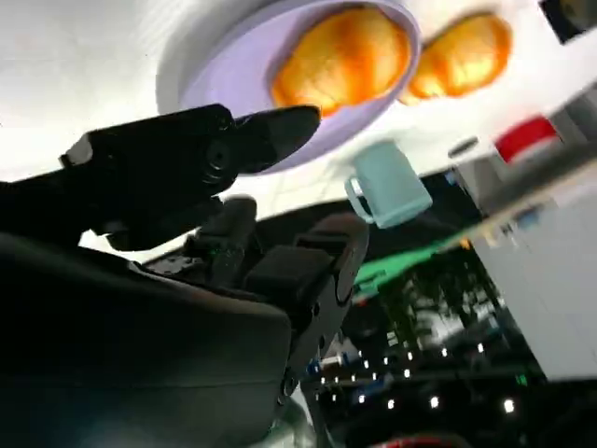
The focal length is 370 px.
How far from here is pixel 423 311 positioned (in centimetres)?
387.5

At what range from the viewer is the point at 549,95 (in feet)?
1.855

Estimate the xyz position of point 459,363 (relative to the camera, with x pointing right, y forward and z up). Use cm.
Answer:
(179.7, 406.9, -152.6)

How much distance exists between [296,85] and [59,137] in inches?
6.43

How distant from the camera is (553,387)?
352.0 centimetres

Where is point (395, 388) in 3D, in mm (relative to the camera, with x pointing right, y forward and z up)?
(1144, 4336, -1924)

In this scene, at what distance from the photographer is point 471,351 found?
398.8 cm

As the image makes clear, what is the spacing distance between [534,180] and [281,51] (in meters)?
1.968

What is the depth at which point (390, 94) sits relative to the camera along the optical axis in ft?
1.058

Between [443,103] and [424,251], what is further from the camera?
[424,251]

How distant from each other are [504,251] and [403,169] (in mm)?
2215

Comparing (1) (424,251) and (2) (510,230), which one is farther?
(2) (510,230)

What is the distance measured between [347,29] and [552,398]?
4433mm

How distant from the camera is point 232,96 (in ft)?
0.878

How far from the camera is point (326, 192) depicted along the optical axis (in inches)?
22.34

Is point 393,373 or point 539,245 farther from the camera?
point 393,373

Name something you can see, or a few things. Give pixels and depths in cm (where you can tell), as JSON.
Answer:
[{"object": "mug", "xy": [387, 191], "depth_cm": 45.6}, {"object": "plate", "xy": [215, 76]}]

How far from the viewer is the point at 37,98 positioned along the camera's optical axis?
0.209 meters
